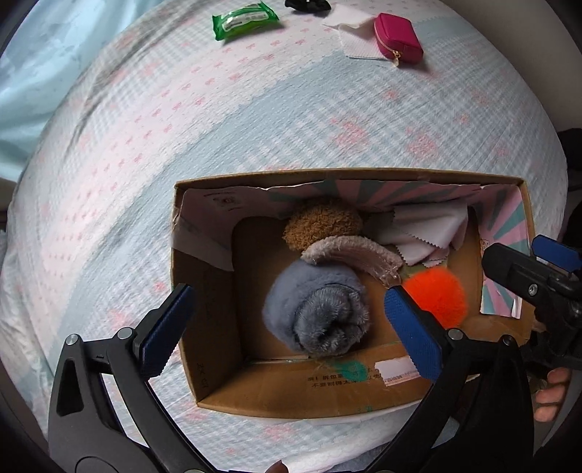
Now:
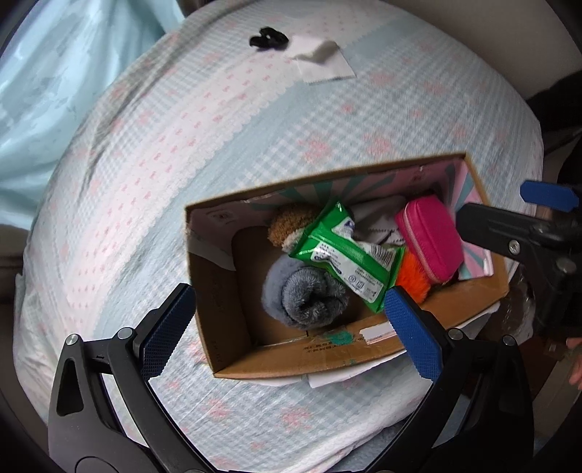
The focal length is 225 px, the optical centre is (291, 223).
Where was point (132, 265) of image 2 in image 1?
[111, 238]
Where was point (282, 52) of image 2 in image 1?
[322, 19]
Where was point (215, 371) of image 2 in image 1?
[199, 399]
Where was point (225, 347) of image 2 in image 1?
[212, 369]
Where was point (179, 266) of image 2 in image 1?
[163, 250]
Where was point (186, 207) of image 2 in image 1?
[178, 184]
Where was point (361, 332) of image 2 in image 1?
[377, 366]
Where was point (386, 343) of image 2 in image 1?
[407, 387]
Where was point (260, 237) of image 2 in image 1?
[270, 232]
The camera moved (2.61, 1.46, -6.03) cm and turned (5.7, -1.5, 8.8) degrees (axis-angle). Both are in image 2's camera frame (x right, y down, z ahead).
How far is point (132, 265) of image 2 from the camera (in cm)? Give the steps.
In image 1: (111, 238)
Lens distortion: too large to triangulate
Depth: about 30.6 cm
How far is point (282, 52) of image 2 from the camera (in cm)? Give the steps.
In image 1: (322, 19)
Lens distortion: too large to triangulate
Depth: about 36.3 cm
